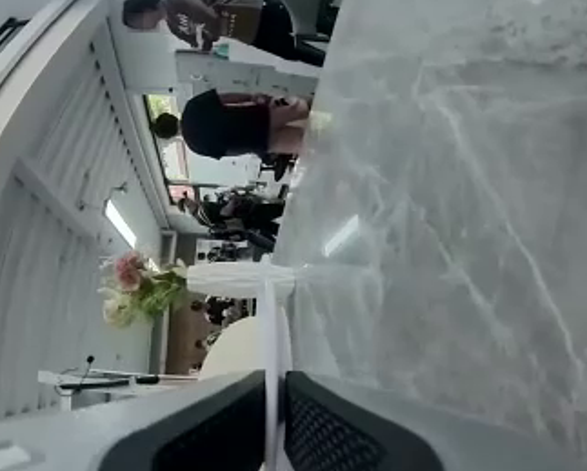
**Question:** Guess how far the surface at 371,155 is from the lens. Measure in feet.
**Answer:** 0.9 feet

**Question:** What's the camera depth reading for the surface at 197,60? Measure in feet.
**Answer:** 8.1 feet

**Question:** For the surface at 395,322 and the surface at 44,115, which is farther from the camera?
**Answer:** the surface at 44,115

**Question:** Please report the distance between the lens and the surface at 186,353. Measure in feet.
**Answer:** 15.6 feet

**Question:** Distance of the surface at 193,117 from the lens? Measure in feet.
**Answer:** 6.5 feet

